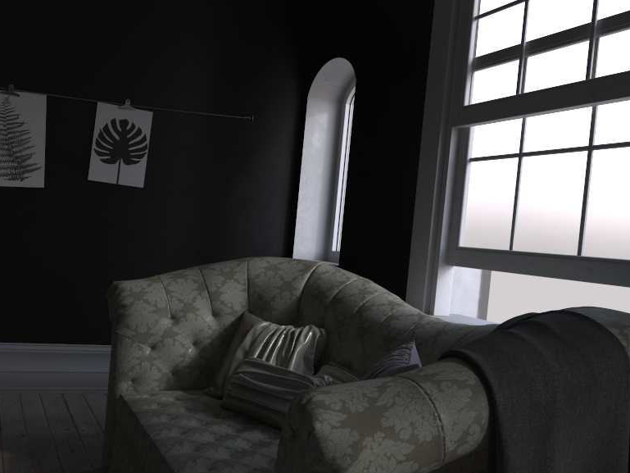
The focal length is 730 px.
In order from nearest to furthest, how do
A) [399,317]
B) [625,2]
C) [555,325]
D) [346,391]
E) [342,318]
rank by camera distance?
[346,391]
[555,325]
[625,2]
[399,317]
[342,318]

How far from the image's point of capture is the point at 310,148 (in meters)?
5.89

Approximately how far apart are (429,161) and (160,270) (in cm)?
248

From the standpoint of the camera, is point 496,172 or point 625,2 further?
point 496,172

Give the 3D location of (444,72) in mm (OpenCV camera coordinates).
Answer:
(683, -865, 3873)

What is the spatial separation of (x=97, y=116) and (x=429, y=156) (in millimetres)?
2598

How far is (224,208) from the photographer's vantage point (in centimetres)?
570

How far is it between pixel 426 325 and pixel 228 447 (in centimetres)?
98

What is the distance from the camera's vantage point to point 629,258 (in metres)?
2.80

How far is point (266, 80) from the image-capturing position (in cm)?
581

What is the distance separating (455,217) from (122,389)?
1.90 meters

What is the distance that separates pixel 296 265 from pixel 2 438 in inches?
74.4

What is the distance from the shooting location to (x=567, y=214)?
3123mm

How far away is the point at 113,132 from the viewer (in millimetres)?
5309

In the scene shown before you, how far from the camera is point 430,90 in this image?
157 inches

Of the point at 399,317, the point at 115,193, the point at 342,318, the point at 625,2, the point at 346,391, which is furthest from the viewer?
the point at 115,193

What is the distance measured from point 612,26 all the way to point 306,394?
222 centimetres

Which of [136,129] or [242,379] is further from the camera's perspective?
[136,129]

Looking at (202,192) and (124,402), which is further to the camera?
(202,192)

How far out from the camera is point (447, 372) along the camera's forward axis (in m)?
1.51

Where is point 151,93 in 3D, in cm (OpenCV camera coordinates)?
(-122, -107, 543)

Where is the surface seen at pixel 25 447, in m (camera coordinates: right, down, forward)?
(-1.55, 1.13, 3.83)

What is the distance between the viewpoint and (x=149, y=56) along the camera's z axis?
542 centimetres
